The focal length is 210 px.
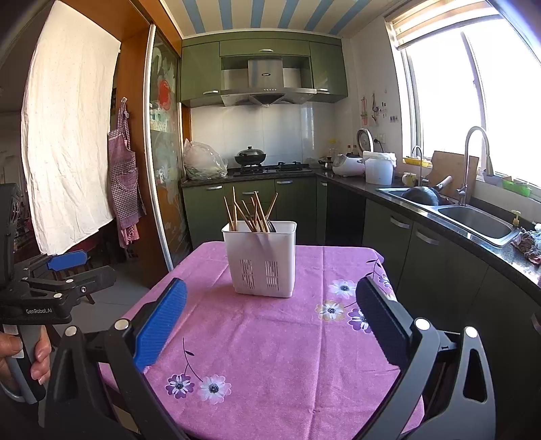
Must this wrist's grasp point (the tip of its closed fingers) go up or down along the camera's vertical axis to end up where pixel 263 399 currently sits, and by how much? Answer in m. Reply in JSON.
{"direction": "down", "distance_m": 0.209}

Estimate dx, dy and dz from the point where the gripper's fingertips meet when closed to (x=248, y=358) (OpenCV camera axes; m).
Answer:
(-0.035, 0.184, 0.158)

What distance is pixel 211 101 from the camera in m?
1.889

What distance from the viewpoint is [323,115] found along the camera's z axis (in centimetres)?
223.7

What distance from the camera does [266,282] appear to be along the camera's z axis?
1.398 ft

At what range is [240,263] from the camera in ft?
1.383

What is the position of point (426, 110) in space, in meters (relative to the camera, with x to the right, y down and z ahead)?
(1.215, -0.868, 1.078)

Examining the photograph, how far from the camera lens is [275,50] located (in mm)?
1583

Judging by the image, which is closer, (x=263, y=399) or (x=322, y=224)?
(x=263, y=399)

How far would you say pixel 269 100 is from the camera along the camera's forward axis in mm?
1894

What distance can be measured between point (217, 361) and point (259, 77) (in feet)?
7.434

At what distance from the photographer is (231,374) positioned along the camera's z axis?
0.845 ft

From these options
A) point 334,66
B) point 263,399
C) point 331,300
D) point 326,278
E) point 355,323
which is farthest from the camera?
point 334,66

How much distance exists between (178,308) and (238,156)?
1.990 meters

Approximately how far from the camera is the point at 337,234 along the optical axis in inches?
61.64

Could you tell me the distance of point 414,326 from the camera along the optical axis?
0.203 feet

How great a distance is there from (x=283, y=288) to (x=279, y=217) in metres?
1.607

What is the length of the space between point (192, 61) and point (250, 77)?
2.088 ft

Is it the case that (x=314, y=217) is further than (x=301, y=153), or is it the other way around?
(x=301, y=153)

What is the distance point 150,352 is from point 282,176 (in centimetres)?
188.3

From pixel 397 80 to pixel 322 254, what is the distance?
1.606 m

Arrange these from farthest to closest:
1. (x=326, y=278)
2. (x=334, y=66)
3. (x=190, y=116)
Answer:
(x=190, y=116) → (x=334, y=66) → (x=326, y=278)

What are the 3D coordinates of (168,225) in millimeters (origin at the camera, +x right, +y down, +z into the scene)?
(-788, 19, 1500)

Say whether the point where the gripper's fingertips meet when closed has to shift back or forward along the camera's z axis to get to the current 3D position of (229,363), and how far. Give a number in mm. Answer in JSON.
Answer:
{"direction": "forward", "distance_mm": 148}

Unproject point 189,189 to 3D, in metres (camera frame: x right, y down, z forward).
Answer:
(-0.728, -0.318, 1.810)

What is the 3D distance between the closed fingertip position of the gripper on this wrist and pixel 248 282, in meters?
0.324

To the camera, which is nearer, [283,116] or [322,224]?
[322,224]
